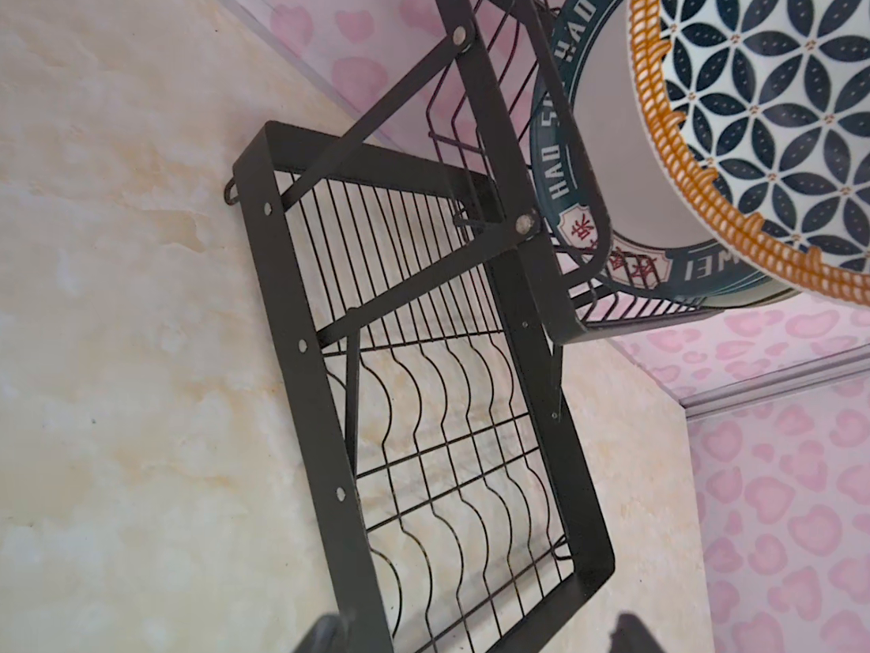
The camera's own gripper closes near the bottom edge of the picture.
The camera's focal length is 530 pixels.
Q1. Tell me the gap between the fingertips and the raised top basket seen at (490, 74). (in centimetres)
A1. 23.4 centimetres

